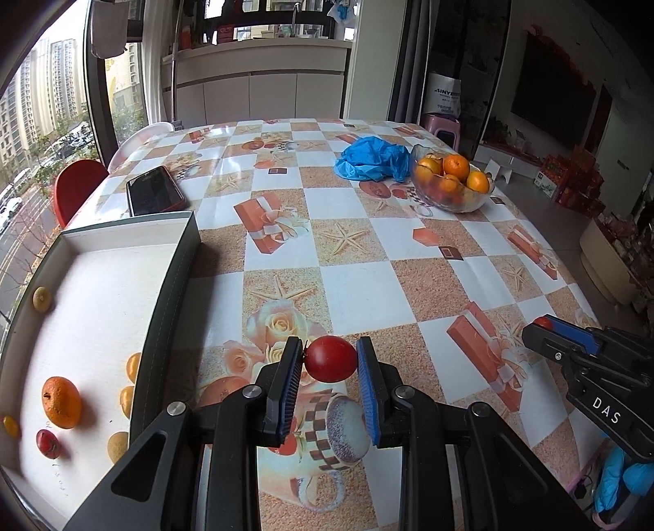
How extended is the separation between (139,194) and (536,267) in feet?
1.79

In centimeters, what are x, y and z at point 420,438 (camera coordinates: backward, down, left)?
(-5.3, 4.2, -2.4)

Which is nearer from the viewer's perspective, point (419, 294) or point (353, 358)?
point (353, 358)

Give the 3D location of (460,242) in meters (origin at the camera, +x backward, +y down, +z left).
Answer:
(-0.260, -0.042, -0.149)

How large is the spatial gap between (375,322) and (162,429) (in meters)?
0.15

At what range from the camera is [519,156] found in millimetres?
1871

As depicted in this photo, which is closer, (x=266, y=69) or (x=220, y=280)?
(x=220, y=280)

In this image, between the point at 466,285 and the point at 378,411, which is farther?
the point at 466,285

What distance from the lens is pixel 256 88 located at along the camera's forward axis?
1.14 meters

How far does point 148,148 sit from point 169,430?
606 mm

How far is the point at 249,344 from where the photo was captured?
16.1 cm

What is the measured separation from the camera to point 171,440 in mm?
46

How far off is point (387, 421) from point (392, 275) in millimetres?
160

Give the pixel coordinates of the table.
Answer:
(356,282)

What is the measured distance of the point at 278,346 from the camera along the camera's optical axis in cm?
16.3

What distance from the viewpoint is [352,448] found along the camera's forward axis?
0.12 meters

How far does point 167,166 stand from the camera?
34.1 cm

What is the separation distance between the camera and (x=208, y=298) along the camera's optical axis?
18.2cm
